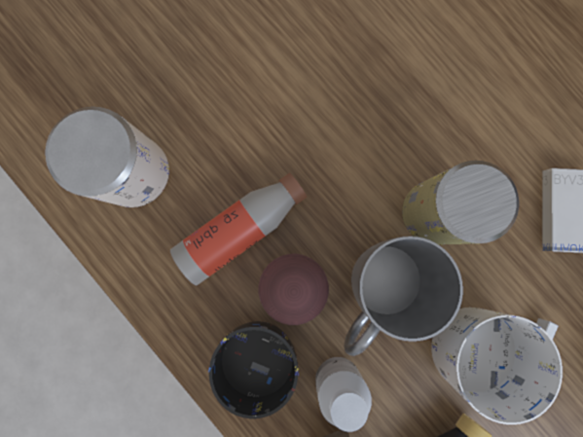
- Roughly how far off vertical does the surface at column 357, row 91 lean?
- 90 deg
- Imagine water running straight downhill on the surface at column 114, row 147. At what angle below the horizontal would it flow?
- 0 deg
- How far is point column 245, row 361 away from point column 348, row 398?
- 13 cm
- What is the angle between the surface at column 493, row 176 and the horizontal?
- 0 deg
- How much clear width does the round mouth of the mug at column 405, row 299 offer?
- 8 cm
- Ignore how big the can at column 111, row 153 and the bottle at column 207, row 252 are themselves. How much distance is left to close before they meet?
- 5 cm
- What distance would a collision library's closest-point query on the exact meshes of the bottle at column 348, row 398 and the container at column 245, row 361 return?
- 2 cm
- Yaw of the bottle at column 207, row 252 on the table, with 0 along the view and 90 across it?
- 53 deg
